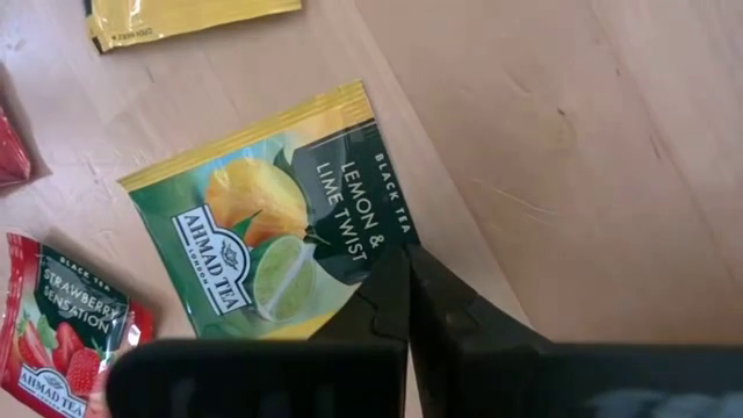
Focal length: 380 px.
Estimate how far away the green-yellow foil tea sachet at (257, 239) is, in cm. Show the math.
Actual size: about 7.4 cm
Endpoints: (169, 277), (397, 181)
Apparent size = sqrt((397 - 169)^2 + (277 - 181)^2) = 247 px
Distance from the camera = focal length * actual size / apparent size = 380 * 7.4 / 247 = 11.4 cm
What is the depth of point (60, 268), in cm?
13.9
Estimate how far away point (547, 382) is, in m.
0.038
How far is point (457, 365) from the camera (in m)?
0.061
